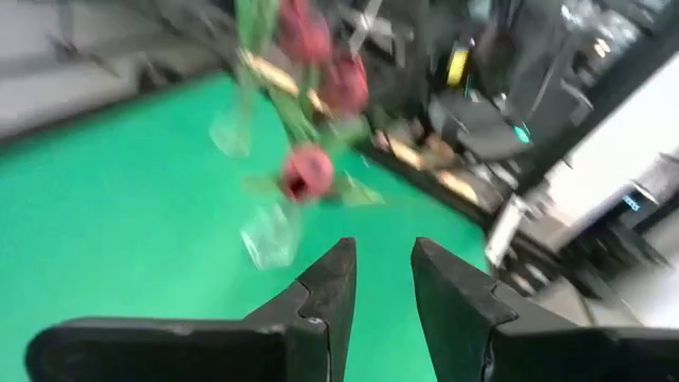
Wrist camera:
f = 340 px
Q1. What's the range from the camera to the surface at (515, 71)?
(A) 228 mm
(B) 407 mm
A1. B

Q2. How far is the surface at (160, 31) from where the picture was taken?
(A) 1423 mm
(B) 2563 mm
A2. B

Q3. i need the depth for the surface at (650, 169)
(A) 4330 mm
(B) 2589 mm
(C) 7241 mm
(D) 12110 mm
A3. B

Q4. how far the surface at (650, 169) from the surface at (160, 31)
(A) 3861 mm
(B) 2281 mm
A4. A

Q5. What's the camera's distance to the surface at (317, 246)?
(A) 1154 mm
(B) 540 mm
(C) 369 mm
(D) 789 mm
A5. B

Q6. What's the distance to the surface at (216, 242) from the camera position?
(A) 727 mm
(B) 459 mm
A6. B

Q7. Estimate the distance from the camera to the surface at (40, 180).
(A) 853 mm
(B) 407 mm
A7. B

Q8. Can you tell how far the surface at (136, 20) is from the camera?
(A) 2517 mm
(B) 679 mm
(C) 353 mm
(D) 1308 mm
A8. A

